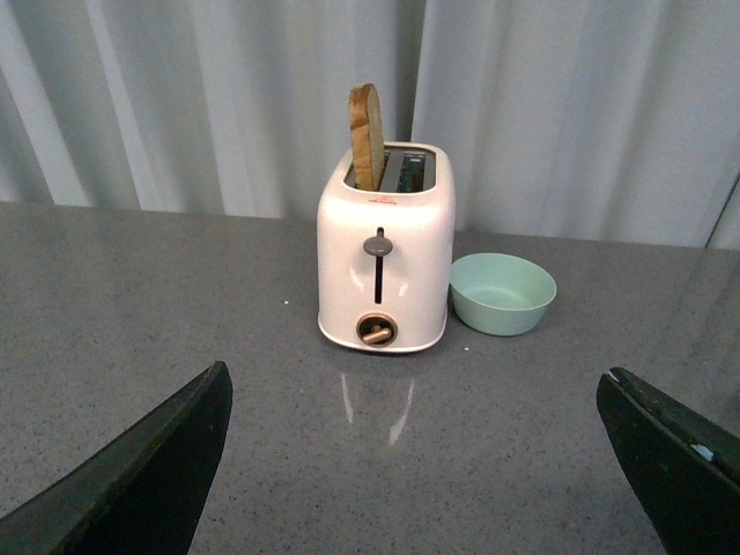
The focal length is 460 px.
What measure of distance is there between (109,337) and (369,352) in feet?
0.916

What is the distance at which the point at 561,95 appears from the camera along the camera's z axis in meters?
0.599

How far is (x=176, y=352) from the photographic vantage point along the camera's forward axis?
47.1 cm

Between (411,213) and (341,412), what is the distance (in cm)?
18.3

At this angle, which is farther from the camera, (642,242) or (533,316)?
(642,242)

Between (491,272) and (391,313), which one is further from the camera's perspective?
(491,272)

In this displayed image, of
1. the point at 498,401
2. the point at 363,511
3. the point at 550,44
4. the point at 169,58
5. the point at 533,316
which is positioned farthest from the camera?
the point at 169,58

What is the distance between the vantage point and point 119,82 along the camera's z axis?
63.8cm

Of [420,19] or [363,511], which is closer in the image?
[363,511]

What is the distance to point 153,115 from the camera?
2.225ft

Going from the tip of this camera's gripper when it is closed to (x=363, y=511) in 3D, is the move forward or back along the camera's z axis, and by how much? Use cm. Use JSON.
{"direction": "forward", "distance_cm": 22.6}

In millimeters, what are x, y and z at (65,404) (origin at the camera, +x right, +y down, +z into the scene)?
(-273, 108, 410)

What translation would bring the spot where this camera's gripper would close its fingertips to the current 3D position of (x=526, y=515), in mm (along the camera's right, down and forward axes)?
(103, 144, 225)

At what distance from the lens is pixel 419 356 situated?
473 millimetres

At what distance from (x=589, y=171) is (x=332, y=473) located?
550 millimetres

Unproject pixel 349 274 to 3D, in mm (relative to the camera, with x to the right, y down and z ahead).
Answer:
(-17, -8, 410)

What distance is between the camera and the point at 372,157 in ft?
1.416

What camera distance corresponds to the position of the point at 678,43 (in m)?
0.561

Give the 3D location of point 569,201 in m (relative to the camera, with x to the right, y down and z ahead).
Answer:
(0.298, -0.123, 0.685)

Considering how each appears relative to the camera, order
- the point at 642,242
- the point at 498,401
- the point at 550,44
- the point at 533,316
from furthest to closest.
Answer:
the point at 642,242 → the point at 550,44 → the point at 533,316 → the point at 498,401

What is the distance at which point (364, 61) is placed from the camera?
600 millimetres

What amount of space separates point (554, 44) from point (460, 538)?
562 mm

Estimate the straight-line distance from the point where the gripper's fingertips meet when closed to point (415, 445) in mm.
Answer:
299

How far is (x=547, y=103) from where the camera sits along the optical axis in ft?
1.989

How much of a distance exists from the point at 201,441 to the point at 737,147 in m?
0.777

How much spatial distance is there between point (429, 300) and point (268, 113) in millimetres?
403

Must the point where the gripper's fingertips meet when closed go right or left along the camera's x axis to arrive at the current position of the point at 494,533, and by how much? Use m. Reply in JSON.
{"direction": "right", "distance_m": 0.077}
